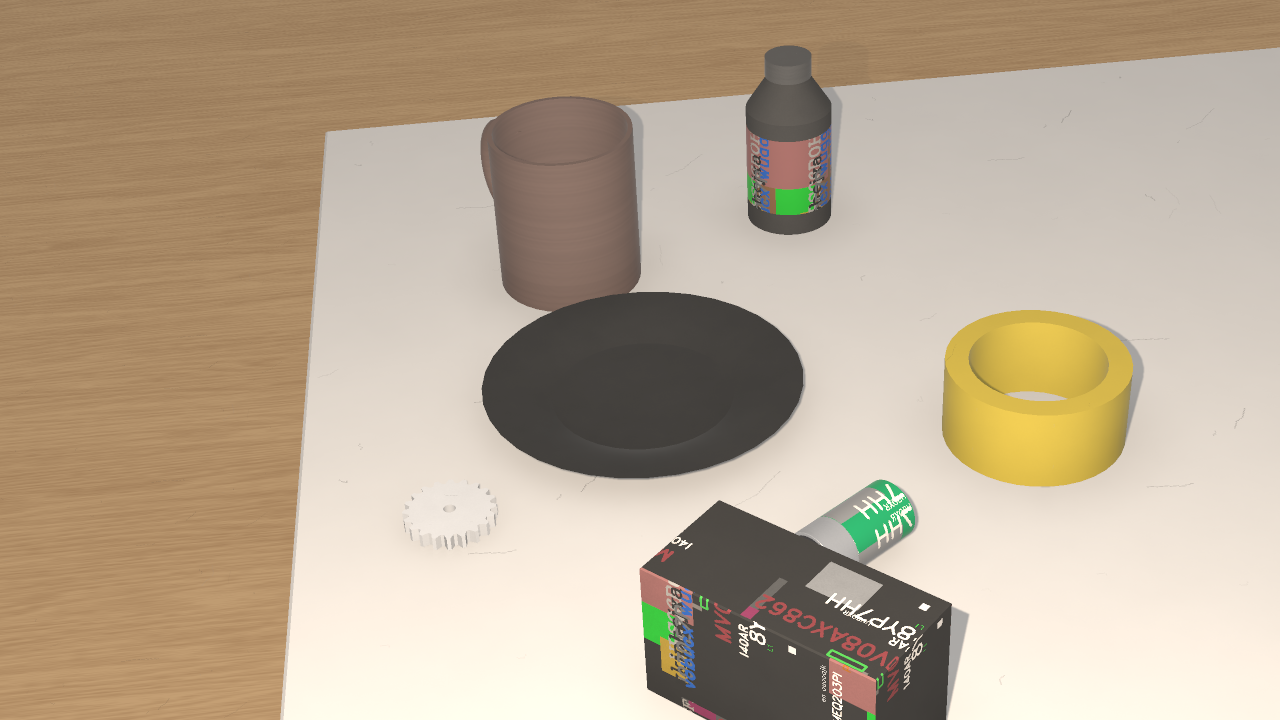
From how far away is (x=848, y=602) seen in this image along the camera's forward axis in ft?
2.976

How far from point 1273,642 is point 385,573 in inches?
17.76

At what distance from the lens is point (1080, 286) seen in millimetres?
1253

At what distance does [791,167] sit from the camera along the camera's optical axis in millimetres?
1293

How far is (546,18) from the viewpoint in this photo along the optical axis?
138.01 inches

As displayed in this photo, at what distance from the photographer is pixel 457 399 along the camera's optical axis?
1187 millimetres

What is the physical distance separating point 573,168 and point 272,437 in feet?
4.628

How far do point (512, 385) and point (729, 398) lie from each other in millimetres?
127

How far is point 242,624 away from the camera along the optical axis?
2.243 meters

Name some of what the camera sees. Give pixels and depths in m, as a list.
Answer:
- box [787, 629]: 0.894 m

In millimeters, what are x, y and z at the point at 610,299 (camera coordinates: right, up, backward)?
(-18, 37, -1241)

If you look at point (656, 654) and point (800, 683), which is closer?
point (800, 683)

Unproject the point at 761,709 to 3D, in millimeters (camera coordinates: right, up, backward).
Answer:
(56, -161, -927)

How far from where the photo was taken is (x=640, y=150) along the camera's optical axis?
1426 millimetres

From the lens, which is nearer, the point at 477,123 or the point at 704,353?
the point at 704,353

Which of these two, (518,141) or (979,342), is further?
(518,141)

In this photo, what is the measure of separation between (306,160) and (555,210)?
1.976m

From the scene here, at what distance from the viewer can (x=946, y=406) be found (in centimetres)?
111.6
